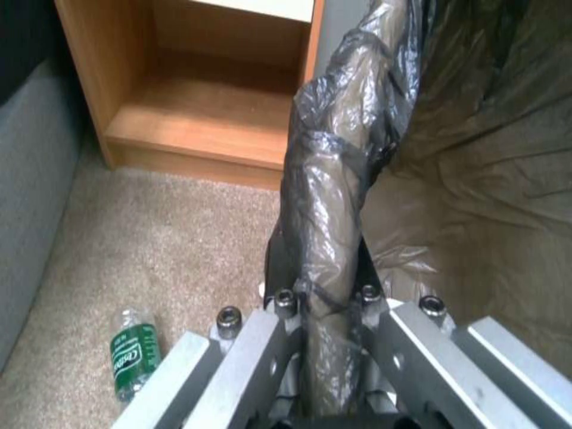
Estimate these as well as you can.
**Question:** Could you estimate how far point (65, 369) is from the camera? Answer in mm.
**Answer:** Looks like 436 mm.

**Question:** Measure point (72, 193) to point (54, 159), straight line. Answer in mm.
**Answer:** I get 70 mm.

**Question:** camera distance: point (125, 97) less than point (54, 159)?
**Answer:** no

